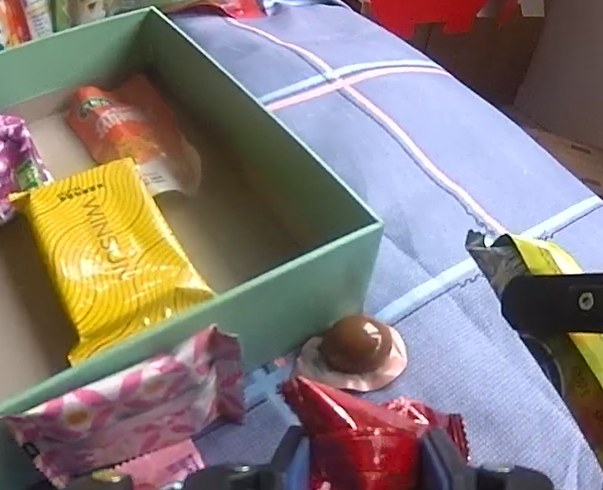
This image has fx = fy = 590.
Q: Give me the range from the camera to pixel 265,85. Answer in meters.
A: Approximately 0.392 m.
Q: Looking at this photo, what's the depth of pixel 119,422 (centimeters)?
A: Approximately 18.2 cm.
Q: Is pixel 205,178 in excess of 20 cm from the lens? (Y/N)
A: Y.
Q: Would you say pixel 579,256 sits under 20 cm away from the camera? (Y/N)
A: N.
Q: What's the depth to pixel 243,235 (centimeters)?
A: Approximately 29.5 cm.
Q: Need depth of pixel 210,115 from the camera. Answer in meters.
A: Approximately 0.331 m.
